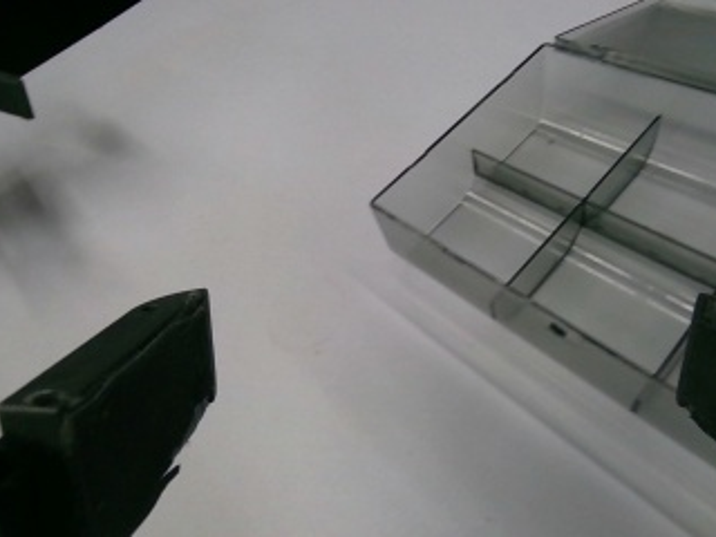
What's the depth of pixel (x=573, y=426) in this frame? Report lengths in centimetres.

16.9 centimetres, roughly.

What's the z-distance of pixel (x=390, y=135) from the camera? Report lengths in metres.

0.288 metres.

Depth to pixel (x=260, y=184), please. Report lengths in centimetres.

Depth: 30.2 centimetres.

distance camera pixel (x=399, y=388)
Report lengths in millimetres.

Pixel (x=399, y=388) sits about 200 millimetres away.

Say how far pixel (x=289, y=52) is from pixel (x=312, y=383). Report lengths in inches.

The distance is about 10.9 inches.

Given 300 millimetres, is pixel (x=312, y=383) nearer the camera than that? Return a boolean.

True

